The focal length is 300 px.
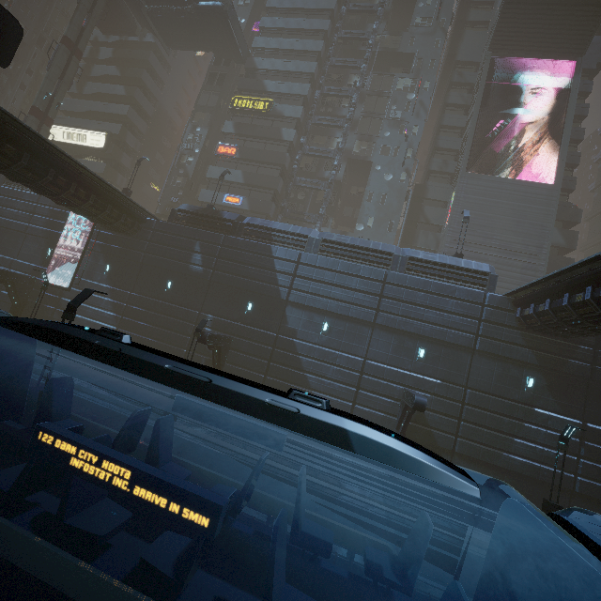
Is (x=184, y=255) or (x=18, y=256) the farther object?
(x=18, y=256)

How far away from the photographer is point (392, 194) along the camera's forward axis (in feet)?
111

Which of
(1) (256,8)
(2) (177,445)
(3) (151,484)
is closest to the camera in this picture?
(3) (151,484)

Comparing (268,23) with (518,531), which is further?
(268,23)

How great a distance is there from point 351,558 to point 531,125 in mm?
56631

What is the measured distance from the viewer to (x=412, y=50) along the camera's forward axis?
3669cm

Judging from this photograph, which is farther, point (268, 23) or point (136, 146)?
point (136, 146)

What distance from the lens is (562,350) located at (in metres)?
17.1

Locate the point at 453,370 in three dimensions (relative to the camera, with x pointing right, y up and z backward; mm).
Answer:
(9196, -4216, -18109)

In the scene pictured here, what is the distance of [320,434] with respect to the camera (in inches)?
122

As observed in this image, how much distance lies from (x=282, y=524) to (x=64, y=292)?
92.8 feet

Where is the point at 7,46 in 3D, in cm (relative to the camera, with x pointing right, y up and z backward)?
(-1158, 1002, -1186)

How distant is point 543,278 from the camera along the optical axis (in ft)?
48.3

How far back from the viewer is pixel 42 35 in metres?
52.7

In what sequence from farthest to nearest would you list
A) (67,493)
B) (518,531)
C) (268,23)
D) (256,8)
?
(256,8) > (268,23) > (518,531) > (67,493)

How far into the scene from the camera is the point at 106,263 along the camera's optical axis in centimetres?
2394

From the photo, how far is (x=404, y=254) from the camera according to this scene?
20.4 metres

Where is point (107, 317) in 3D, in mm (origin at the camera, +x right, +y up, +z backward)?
(-14610, -1315, -22750)

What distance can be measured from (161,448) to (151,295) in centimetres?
2078

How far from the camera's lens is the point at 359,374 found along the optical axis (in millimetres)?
18859

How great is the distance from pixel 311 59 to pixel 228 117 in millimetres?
12335

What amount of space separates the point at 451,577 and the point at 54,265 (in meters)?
31.6

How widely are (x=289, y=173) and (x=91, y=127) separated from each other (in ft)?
102
